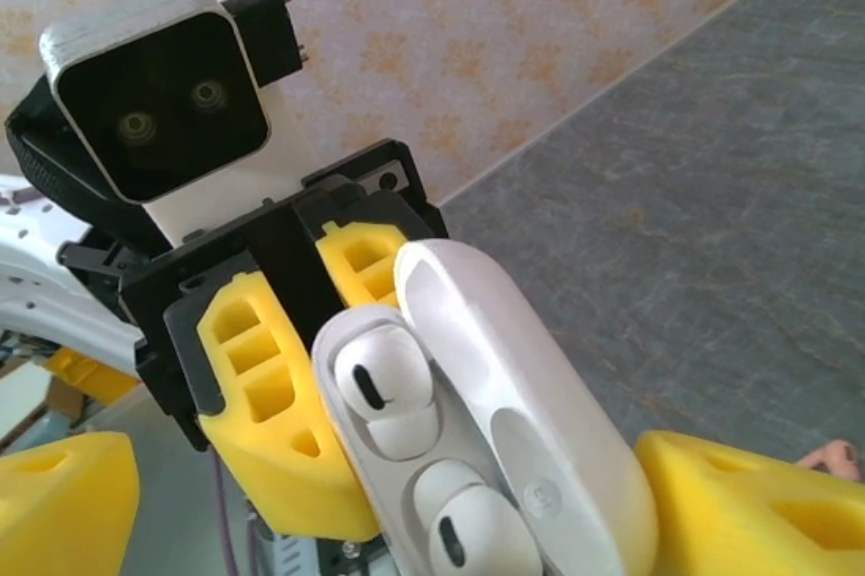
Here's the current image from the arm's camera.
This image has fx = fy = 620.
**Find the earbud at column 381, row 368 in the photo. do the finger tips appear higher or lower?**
Lower.

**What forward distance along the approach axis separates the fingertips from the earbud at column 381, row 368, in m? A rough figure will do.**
Roughly 0.01 m.

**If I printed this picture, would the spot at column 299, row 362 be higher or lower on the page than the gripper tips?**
Higher.

